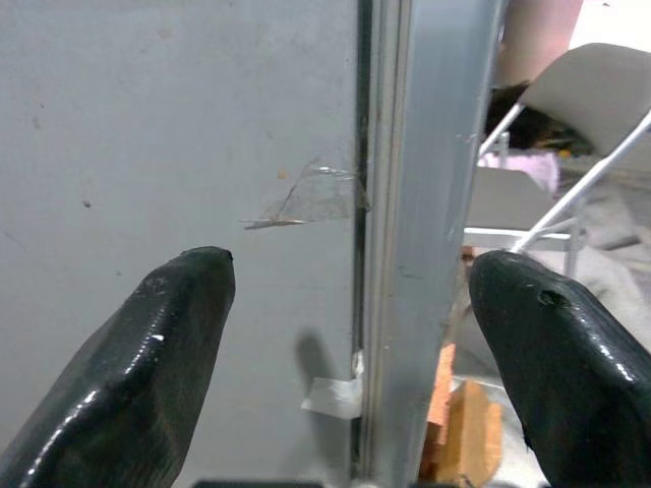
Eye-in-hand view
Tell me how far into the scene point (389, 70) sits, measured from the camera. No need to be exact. 130 millimetres
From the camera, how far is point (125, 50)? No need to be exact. 150 millimetres
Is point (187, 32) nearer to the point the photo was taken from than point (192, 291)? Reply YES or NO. NO
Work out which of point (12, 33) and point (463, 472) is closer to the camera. point (12, 33)
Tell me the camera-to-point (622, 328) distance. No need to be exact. 65 millimetres
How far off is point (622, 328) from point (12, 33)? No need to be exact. 212 millimetres
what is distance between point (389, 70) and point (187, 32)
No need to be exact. 72 millimetres
